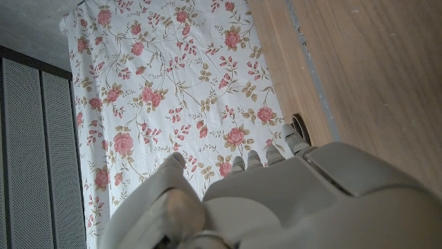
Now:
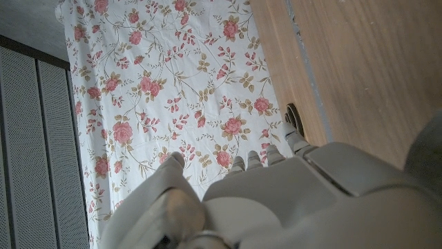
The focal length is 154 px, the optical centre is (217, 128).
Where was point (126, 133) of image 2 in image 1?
[127, 144]
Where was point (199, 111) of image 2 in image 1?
[201, 121]
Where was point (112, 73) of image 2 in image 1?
[113, 84]
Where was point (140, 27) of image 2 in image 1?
[142, 38]
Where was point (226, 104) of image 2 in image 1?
[229, 113]
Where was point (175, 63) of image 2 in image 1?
[177, 73]
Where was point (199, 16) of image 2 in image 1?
[200, 26]
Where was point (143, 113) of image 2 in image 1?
[144, 124]
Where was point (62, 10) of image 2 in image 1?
[66, 23]
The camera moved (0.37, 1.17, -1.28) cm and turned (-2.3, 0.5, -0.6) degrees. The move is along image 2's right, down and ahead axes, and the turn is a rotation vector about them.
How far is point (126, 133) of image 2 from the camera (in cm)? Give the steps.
In image 1: (127, 144)
Lens distortion: small
Without the rotation = (127, 144) rotated by (2.3, -0.5, 0.6) degrees = (125, 137)
Disparity in y = 137 - 133 = 4 px, too small to triangulate
Depth by eye: about 62.3 cm
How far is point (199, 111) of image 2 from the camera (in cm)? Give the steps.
In image 1: (201, 121)
Lens distortion: small
Without the rotation = (201, 121) rotated by (2.3, -0.5, 0.6) degrees = (200, 115)
Disparity in y = 115 - 111 = 4 px, too small to triangulate
Depth by eye: about 57.4 cm
